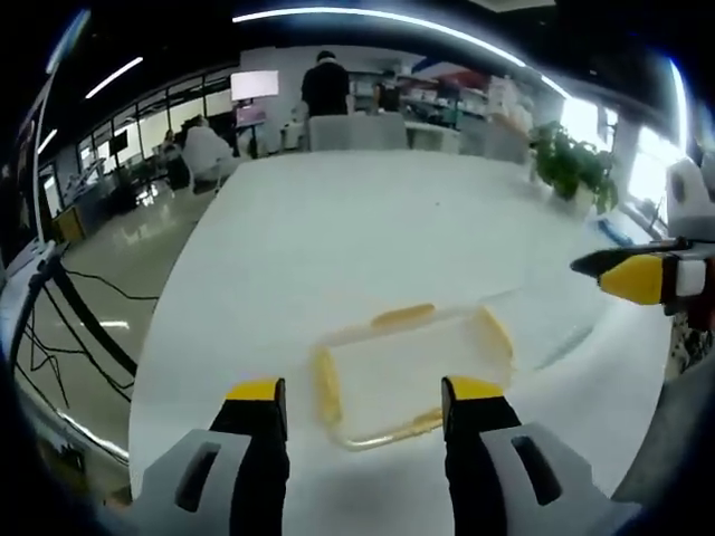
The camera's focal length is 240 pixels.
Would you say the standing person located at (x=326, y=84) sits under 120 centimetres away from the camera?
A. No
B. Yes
A
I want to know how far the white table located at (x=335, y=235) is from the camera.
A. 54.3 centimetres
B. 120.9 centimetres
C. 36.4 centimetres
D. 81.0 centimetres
C
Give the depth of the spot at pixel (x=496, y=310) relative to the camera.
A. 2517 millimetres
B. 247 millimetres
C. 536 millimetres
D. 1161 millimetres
B
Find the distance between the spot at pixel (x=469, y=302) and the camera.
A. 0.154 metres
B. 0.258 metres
B
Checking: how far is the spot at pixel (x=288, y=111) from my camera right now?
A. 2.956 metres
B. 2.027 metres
A
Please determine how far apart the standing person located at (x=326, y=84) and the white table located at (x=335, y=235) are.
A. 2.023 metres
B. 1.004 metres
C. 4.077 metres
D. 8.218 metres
A
